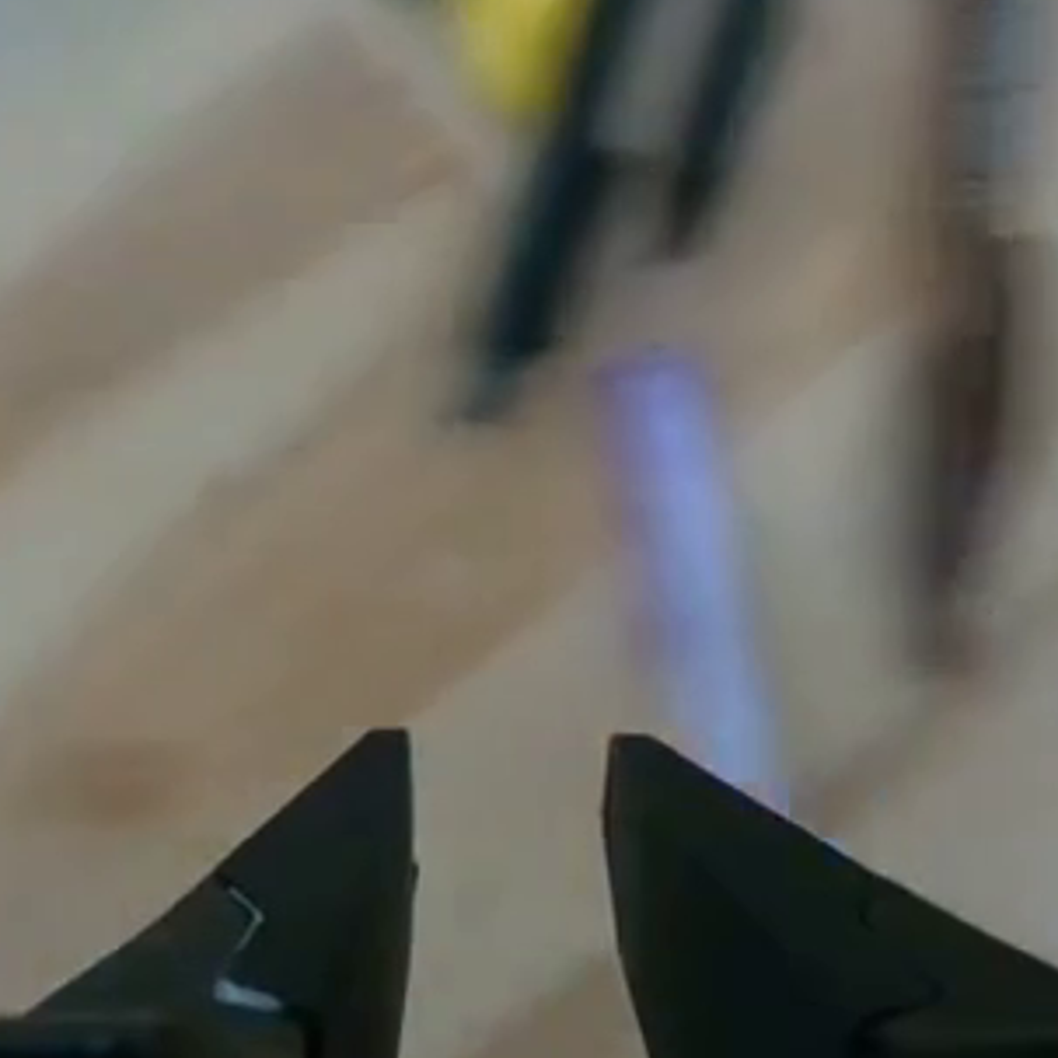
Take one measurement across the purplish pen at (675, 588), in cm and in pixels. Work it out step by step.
Actual size: about 1.9 cm
Edges: (626, 597), (747, 576)
Apparent size = sqrt((747 - 626)^2 + (597 - 576)^2) = 123 px
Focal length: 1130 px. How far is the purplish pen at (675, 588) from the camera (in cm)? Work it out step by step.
Distance from the camera = focal length * actual size / apparent size = 1130 * 1.9 / 123 = 17.5 cm
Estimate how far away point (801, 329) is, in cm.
17.5
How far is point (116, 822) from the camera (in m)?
0.185
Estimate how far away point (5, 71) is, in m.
0.175
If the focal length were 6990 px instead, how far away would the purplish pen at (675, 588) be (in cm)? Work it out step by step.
Distance from the camera = focal length * actual size / apparent size = 6990 * 1.9 / 123 = 108.0 cm
